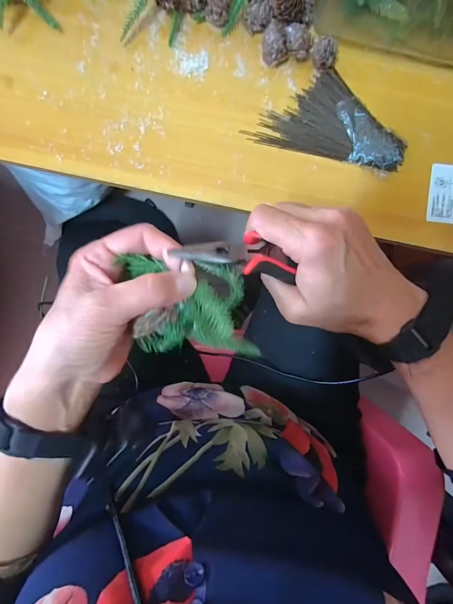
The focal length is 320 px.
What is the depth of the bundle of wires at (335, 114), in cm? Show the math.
Opposite edges: (245, 132), (398, 167)
Real size ≈ 15.6 cm
Apparent size = √((398 - 245)² + (167 - 132)²) = 157 px
Distance from the camera = focal length · real size / apparent size = 320 · 15.6 / 157 = 31.8 cm
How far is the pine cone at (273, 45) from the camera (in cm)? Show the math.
Opposite edges: (271, 19), (276, 66)
Real size ≈ 4.6 cm
Apparent size = √((276 - 271)² + (66 - 19)²) = 47 px
Distance from the camera = focal length · real size / apparent size = 320 · 4.6 / 47 = 31.3 cm
